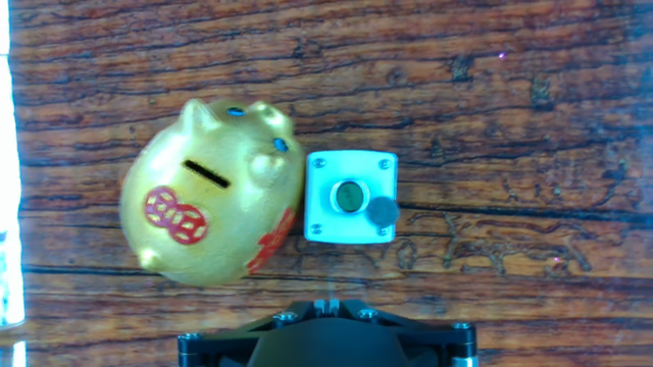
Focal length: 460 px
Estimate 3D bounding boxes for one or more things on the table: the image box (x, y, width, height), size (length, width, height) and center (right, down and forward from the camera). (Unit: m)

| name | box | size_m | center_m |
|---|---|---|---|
| gold piggy bank | [119, 100, 185, 186] | [0.148, 0.119, 0.125] | [-0.079, 0.006, 0.387] |

